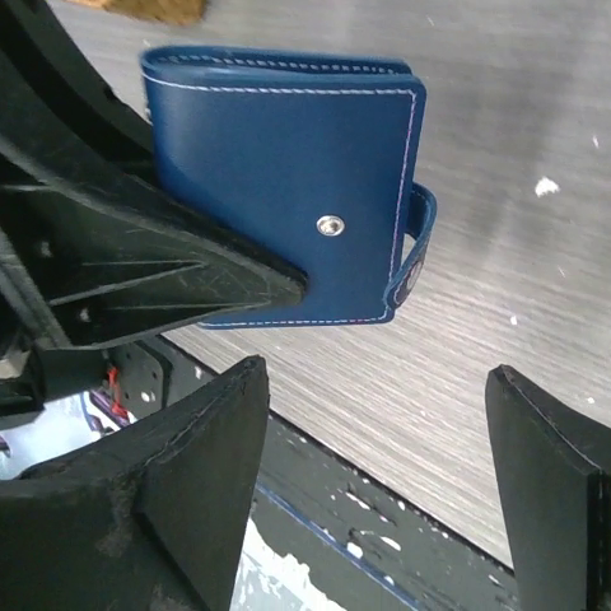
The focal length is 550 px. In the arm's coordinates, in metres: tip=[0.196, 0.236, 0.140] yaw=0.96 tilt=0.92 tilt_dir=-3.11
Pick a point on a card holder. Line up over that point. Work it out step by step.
Card holder: pixel (288, 127)
Where the gripper would land: (555, 304)
Gap right in the image: about -0.028 m
Gap up in the image: about 0.065 m
Image right, in the arm's axes = (cos(yaw), sin(yaw)) = (cos(0.96), sin(0.96)) = (0.574, 0.819)
Image up, in the arm's axes = (-sin(yaw), cos(yaw)) = (-0.819, 0.574)
Move = gap right * image right + gap up * image up = -0.028 * (0.574, 0.819) + 0.065 * (-0.819, 0.574) = (-0.069, 0.014) m
New position = tip + move = (0.196, 0.236) + (-0.069, 0.014) = (0.127, 0.250) m
Length of the move = sqrt((-0.069)^2 + 0.014^2) = 0.070 m
Lined up before the move (within 0.02 m)? 0.070 >= 0.02, so no
